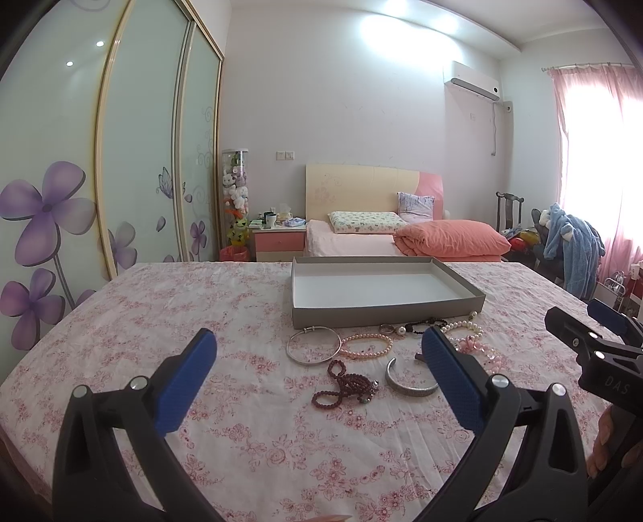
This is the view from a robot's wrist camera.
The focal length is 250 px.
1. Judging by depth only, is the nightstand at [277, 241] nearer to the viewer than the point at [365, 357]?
Nope.
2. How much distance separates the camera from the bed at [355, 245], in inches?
68.8 in.
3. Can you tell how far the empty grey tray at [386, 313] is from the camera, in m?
0.338 m.
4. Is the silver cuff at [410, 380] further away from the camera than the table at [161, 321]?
Nope.
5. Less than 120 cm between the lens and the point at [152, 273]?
Yep.
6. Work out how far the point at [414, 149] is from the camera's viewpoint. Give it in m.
2.327 m.
